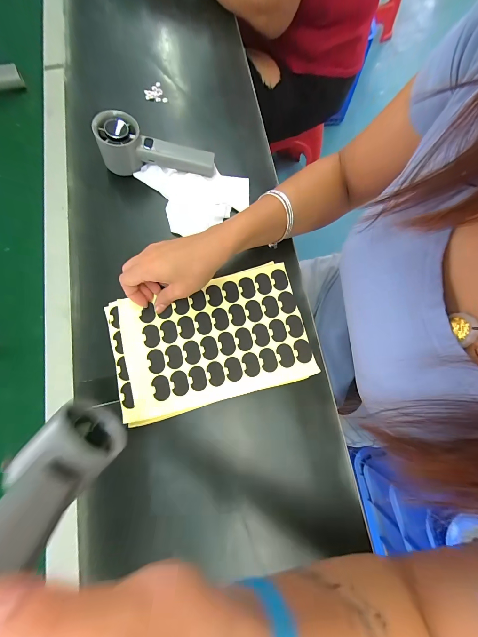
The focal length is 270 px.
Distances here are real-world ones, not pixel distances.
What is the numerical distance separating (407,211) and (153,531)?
1.265 ft

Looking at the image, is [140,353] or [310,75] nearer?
[140,353]

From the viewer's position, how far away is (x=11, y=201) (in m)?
0.390

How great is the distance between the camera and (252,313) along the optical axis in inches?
13.81

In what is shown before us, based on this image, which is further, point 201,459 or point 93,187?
point 93,187

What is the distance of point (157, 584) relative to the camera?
0.126 m

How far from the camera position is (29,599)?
4.01 inches

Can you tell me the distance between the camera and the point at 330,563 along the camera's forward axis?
0.225 m

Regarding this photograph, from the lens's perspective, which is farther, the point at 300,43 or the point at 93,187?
the point at 300,43

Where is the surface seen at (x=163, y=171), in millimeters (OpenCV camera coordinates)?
(-108, -212, 393)

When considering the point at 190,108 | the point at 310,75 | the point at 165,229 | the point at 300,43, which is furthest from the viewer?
the point at 310,75

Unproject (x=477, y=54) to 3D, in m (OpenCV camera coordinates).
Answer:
(0.150, -0.166, 0.173)

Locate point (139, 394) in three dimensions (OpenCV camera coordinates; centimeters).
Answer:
(-11.5, 8.9, 31.9)

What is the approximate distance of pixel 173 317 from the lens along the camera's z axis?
13.61 inches

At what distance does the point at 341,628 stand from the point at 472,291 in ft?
0.775

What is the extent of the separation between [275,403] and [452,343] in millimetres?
213

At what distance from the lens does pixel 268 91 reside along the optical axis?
62.9cm

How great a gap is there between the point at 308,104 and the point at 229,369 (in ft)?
2.421

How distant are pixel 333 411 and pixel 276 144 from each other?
2.573ft

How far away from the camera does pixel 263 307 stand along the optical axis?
1.156ft

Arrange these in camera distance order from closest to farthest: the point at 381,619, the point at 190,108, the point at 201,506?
the point at 381,619
the point at 201,506
the point at 190,108

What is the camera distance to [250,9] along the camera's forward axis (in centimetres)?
47.0

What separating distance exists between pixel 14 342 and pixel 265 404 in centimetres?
33.6
